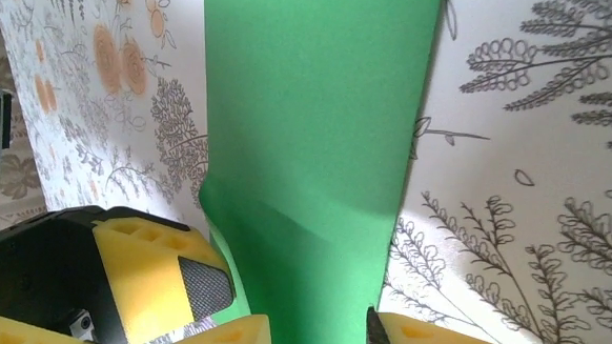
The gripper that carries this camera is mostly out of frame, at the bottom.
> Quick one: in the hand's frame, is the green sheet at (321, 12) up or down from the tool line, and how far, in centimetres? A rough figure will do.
Shift 6 centimetres up.
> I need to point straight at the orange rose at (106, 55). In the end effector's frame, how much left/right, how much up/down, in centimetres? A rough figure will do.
Move the gripper 12 centimetres left and 3 centimetres up.
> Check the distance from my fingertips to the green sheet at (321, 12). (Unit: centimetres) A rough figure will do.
Around 8 centimetres, I'd say.
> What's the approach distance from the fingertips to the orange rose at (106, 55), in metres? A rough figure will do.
Estimated 0.18 metres.
